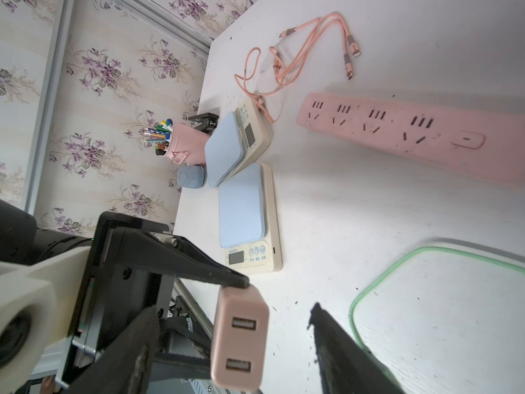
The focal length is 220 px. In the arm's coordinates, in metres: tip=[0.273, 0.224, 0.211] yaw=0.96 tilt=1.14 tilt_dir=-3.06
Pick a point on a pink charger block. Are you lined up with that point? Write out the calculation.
Pink charger block: pixel (239, 341)
Spot straight below the gripper: (270, 316)
Gap right in the picture ≈ -0.013 m
Gap up in the picture ≈ -0.011 m
Picture right, in the arm's axes = (cos(yaw), sin(yaw)) = (cos(0.96), sin(0.96)) = (0.574, 0.819)
Picture up, in the arm's axes = (-sin(yaw), cos(yaw)) = (-0.819, 0.574)
Move = gap right × picture right + gap up × picture up = -0.013 × (0.574, 0.819) + (-0.011) × (-0.819, 0.574) = (0.002, -0.017) m
New position = tip + move = (0.273, 0.224) + (0.002, -0.017) = (0.275, 0.207) m
Length of the move = √(0.002² + (-0.017)²) = 0.017 m
Lined up (within 0.02 m)? 0.017 < 0.02, so yes
